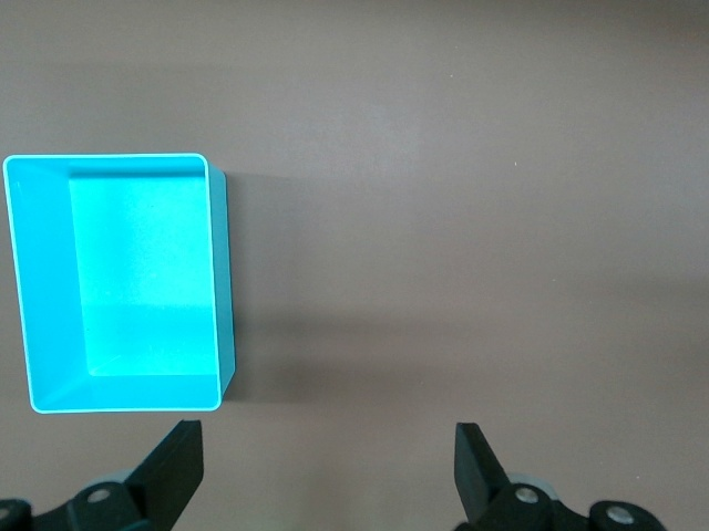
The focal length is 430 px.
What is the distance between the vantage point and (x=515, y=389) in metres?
0.653

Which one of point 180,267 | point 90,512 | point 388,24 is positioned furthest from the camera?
point 180,267

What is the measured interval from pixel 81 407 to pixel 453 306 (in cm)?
52.2

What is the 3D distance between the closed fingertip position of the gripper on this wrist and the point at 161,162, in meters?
0.475

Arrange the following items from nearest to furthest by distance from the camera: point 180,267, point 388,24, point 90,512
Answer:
1. point 90,512
2. point 388,24
3. point 180,267

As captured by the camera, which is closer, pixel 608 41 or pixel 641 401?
pixel 608 41

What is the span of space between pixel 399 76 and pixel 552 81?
0.213 metres

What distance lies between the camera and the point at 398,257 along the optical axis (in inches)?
24.52

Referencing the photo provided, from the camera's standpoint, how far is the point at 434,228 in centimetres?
61.8

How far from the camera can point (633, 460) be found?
2.202 ft

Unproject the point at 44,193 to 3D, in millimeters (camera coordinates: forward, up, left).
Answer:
(556, 101, 410)

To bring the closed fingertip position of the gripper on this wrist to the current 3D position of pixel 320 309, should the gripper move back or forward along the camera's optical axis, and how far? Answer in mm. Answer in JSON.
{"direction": "forward", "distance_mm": 468}

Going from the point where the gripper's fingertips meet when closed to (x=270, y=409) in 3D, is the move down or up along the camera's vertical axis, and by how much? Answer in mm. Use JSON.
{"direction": "down", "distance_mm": 151}

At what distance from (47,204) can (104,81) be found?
0.185 m

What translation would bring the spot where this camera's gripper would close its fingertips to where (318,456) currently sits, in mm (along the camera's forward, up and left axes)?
(501, -227, 51)

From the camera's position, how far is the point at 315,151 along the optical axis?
0.601m

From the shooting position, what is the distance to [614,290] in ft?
2.077

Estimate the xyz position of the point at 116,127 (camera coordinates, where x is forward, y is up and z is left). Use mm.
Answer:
(594, 199, 336)

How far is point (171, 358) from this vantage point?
2.097 feet

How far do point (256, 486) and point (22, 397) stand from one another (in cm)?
38.0

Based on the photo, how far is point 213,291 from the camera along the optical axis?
0.517m

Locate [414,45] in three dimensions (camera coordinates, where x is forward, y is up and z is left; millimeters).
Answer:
(583, 307, -78)

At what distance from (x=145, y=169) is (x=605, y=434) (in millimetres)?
786

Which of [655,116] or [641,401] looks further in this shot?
[641,401]

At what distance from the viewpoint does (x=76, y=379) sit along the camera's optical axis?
24.04 inches

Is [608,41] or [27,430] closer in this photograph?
[608,41]

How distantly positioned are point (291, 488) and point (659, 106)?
0.783 meters
